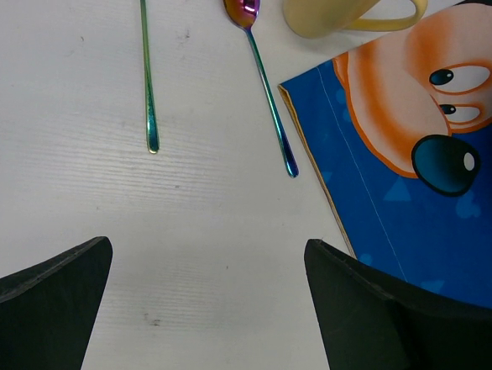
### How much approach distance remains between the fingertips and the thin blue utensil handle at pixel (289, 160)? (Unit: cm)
17

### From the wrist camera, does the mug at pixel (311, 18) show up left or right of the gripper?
right

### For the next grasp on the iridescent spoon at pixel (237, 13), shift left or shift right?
right

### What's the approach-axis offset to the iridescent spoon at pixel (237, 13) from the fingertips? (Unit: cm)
26

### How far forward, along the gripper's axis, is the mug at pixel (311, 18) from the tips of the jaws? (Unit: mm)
241

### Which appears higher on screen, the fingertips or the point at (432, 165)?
the point at (432, 165)

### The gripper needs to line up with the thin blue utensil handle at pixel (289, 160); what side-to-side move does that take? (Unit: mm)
75 to the right

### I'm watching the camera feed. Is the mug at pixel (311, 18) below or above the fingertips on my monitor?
above

